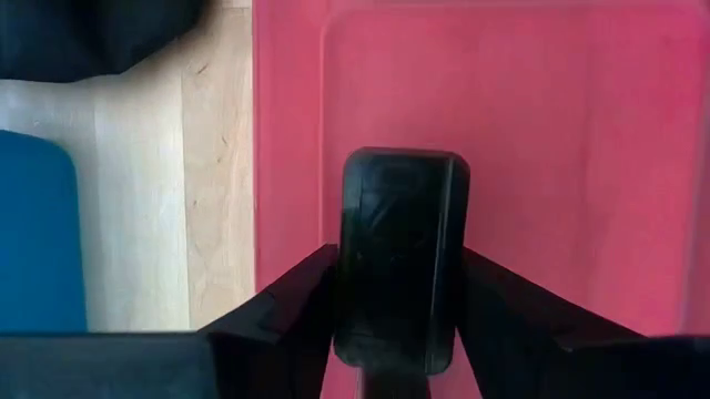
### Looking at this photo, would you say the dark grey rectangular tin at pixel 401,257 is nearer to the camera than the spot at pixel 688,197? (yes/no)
Yes

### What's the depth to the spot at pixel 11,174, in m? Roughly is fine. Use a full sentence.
The camera is separated from the spot at pixel 11,174 by 0.14 metres.

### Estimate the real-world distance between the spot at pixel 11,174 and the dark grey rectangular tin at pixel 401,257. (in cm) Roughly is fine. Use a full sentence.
The segment joining the spot at pixel 11,174 and the dark grey rectangular tin at pixel 401,257 has a length of 16 centimetres.

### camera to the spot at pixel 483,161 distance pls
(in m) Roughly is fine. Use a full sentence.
The spot at pixel 483,161 is at a depth of 0.16 metres.

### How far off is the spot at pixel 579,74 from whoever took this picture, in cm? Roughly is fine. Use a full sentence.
Along the camera's viewing axis, the spot at pixel 579,74 is 15 centimetres out.

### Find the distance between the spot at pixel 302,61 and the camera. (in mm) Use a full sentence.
The depth of the spot at pixel 302,61 is 160 millimetres.

